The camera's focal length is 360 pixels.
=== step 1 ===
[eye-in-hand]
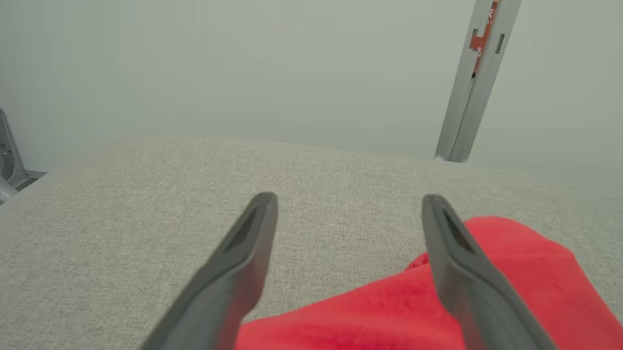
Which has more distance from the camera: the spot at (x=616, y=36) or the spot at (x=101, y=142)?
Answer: The spot at (x=101, y=142) lies farther out.
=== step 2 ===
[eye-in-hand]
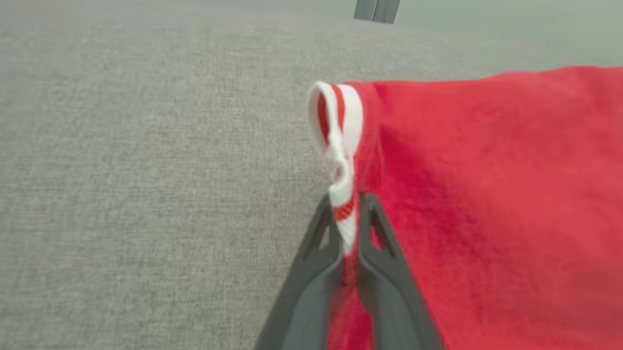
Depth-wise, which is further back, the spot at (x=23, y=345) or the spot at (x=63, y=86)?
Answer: Farther: the spot at (x=63, y=86)
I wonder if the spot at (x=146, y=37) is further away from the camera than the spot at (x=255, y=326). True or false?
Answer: True.
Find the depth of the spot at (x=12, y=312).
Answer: Close to 120 mm.
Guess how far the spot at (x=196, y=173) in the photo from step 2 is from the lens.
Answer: I'd say 167 mm.
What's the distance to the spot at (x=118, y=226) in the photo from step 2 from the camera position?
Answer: I'd estimate 145 mm.
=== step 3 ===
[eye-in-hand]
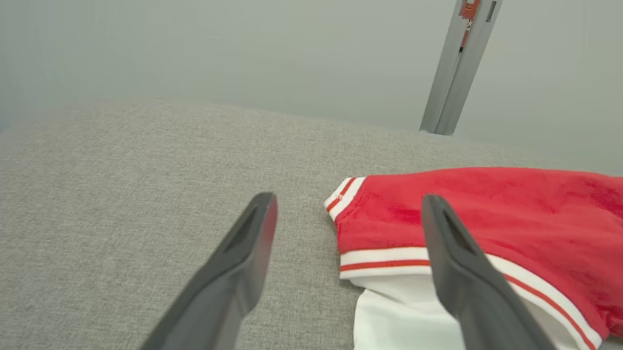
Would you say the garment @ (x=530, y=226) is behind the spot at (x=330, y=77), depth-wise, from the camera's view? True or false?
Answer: False.
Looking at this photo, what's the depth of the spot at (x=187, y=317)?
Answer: Close to 68 mm.
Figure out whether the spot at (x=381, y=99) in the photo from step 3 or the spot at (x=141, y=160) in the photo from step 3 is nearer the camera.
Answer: The closer one is the spot at (x=141, y=160) in the photo from step 3.
